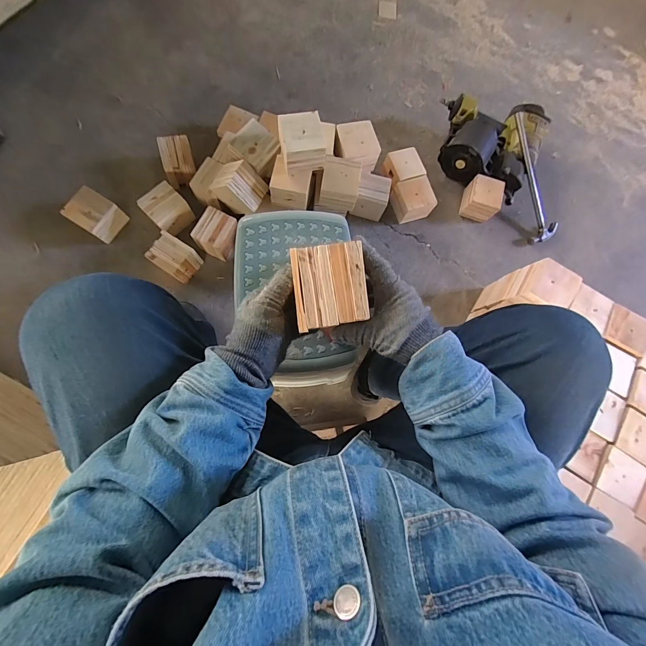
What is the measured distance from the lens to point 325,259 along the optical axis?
0.342 meters

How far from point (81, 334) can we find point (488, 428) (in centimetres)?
42.1

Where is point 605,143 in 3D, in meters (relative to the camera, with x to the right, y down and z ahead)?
(0.953, -0.606, 1.059)

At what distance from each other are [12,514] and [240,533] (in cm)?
56.8

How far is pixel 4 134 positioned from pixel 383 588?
4.752 feet

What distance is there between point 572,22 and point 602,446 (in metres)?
1.493

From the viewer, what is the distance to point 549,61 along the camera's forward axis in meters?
1.101

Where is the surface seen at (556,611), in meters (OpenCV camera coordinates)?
(0.123, 0.151, 0.164)

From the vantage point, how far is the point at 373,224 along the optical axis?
936 mm

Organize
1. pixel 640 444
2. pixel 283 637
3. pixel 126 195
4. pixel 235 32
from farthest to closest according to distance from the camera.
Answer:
pixel 235 32 → pixel 126 195 → pixel 640 444 → pixel 283 637

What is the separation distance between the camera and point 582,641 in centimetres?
15.2

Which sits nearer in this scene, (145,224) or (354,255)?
(354,255)

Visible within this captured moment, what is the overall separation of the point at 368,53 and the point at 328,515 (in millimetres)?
1343

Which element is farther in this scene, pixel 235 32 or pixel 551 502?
pixel 235 32

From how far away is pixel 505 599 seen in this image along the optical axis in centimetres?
17.2

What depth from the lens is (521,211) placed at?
96.0 cm

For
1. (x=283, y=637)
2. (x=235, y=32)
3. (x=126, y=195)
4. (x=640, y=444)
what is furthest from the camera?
(x=235, y=32)

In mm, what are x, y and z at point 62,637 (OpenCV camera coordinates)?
(-148, 179, 178)

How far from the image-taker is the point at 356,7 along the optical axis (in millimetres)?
1091

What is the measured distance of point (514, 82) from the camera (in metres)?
1.082

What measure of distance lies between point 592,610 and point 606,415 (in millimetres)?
595

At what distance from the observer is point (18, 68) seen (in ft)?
3.225

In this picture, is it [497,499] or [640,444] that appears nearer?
[497,499]
